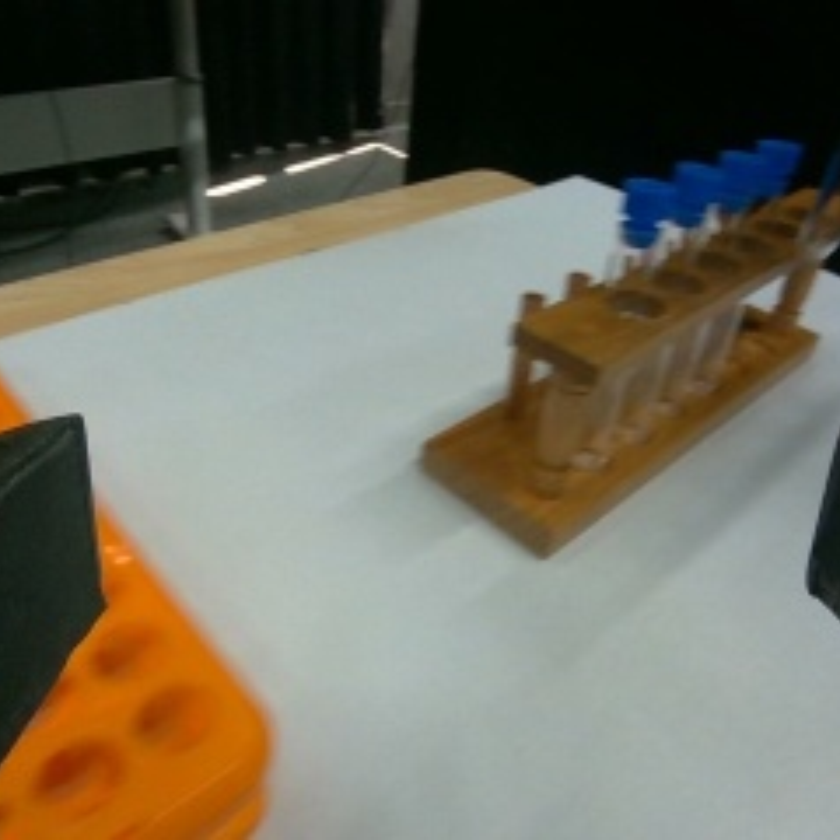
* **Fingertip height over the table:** 14.0 centimeters
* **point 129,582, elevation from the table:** 4.8 centimeters
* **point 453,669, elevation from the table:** 0.0 centimeters
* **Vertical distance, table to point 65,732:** 4.8 centimeters
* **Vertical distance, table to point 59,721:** 4.8 centimeters
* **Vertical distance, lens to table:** 20.8 centimeters
